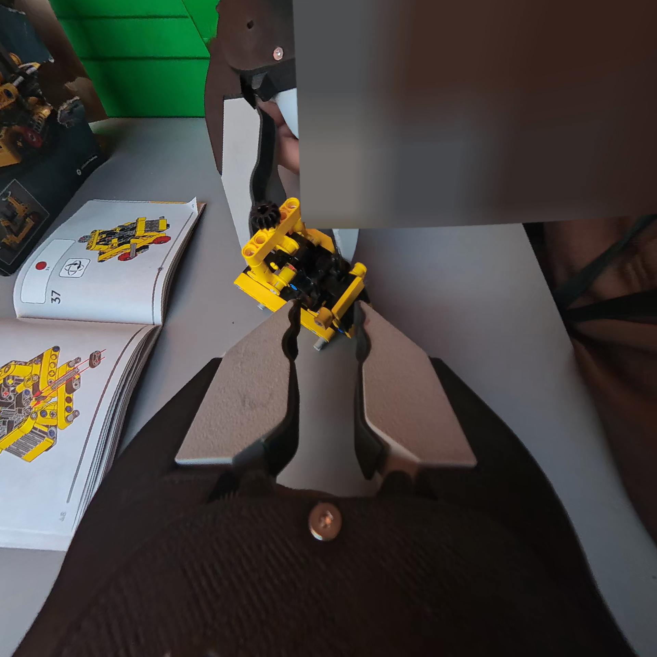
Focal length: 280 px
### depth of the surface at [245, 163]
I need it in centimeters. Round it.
Maybe 16 cm.

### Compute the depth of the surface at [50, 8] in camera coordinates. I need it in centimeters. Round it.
Close to 20 cm.

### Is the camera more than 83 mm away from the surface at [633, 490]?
yes

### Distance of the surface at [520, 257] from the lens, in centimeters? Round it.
I'd say 21 cm.

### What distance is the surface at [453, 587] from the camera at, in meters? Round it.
Roughly 0.04 m.

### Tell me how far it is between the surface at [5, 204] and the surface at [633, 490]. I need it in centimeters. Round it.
About 42 cm.

